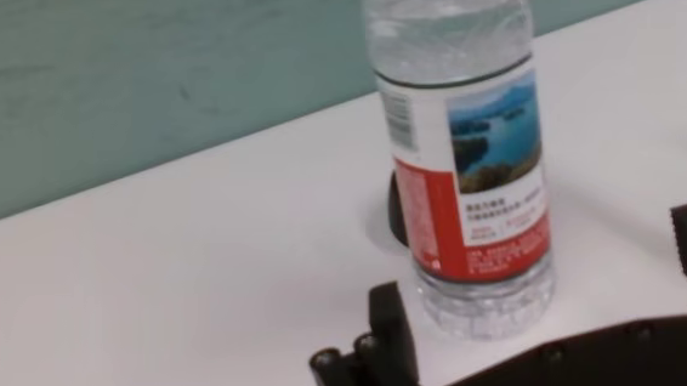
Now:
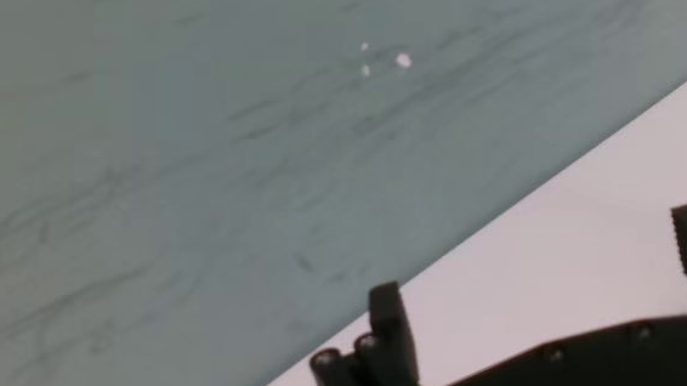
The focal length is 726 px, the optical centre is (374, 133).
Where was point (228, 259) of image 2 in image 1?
[125, 74]
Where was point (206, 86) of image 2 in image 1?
out of view
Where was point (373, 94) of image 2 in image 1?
out of view
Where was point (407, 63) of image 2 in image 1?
out of view
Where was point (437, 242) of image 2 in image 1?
[305, 104]
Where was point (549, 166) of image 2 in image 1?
hidden
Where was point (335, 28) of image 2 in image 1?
out of view
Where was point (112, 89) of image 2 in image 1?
out of view
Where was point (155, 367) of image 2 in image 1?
[59, 136]
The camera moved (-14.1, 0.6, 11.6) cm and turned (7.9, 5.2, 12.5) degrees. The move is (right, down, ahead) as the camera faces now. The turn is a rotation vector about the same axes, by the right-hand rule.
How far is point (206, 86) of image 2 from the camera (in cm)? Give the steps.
Match in image 1: out of view, so can't triangulate
Depth by eye ≈ 36.1 cm
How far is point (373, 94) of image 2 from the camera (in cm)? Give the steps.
Match in image 1: out of view, so can't triangulate
Depth by eye ≈ 41.6 cm
